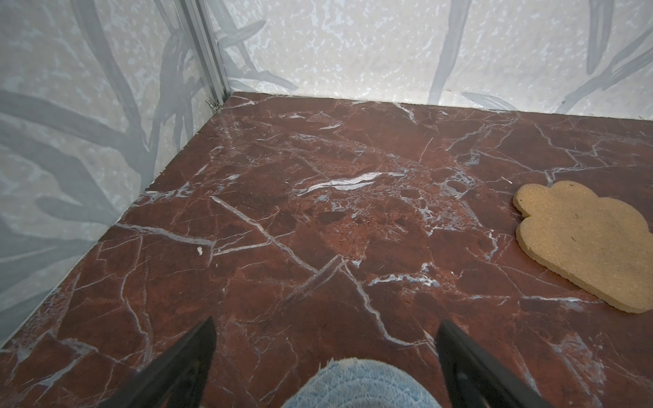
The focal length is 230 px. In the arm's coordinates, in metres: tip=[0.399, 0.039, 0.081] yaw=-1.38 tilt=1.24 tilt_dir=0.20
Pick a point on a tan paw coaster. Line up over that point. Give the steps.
Tan paw coaster: at (583, 234)
Where the gripper would land: (326, 371)
Offset right in the picture: about 0.227 m
Offset up in the picture: about 0.091 m
Picture right, in the arm's axes = (cos(yaw), sin(yaw)) = (cos(-1.38), sin(-1.38)) = (0.190, -0.982)
Picture up, in the arm's axes = (-sin(yaw), cos(yaw)) = (0.982, 0.190)
Move = offset right * picture right + offset up * picture up = 0.227 * (0.190, -0.982) + 0.091 * (0.982, 0.190) = (0.132, -0.206) m
Goal = tip + move = (0.399, 0.039) + (0.132, -0.206) = (0.531, -0.167) m
Length of the move = sqrt(0.132^2 + (-0.206)^2) = 0.245 m
Lined up before the move (within 0.02 m)? 0.245 >= 0.02, so no
